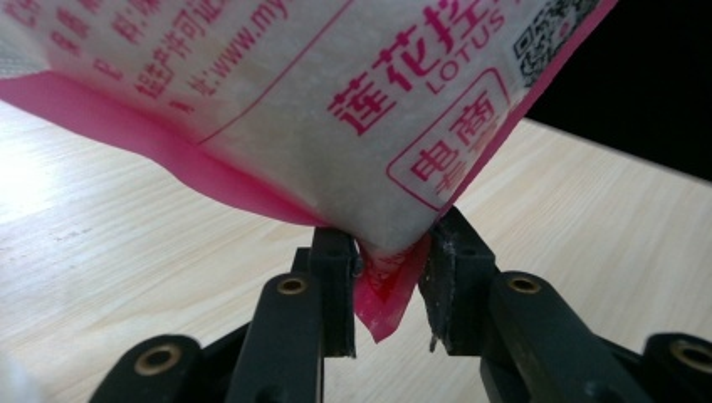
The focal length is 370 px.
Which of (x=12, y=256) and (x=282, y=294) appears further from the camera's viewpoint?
(x=12, y=256)

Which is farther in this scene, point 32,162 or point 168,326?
point 32,162

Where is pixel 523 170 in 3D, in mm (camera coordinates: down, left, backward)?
(-23, -121, -263)

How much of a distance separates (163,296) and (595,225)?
24.1 cm

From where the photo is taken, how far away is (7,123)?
284 mm

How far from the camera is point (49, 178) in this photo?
232mm

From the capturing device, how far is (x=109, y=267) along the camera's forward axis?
0.178 metres

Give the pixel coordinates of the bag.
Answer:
(336, 101)

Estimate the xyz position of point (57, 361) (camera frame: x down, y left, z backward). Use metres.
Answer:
(0.063, 0.116, -0.141)

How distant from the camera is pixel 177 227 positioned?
202 mm

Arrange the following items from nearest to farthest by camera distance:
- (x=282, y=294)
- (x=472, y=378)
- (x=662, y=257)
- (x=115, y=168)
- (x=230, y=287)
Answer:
(x=282, y=294) < (x=472, y=378) < (x=230, y=287) < (x=662, y=257) < (x=115, y=168)

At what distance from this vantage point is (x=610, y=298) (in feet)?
0.582

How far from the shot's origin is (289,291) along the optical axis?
68mm

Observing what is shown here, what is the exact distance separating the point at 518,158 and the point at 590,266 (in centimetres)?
10.6

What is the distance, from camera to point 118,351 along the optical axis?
14.5 centimetres

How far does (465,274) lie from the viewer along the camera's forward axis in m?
0.074

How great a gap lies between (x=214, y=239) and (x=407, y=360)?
0.117 metres

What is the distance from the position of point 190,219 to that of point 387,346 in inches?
5.18
